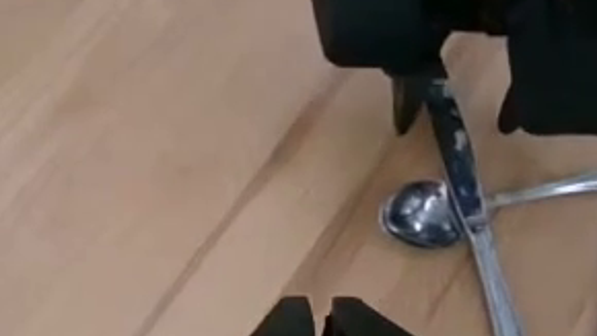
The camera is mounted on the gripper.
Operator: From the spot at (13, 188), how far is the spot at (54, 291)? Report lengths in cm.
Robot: It comes to 5.9 centimeters.
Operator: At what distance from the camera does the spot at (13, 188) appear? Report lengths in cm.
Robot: Looks like 33.7 centimeters.
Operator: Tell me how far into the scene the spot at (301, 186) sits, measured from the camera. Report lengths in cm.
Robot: Looks like 36.3 centimeters.
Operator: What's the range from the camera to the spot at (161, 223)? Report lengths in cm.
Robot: Roughly 34.4 centimeters from the viewpoint.
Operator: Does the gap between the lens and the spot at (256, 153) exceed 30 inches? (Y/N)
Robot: N
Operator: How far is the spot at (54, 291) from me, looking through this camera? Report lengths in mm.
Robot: About 323 millimeters.
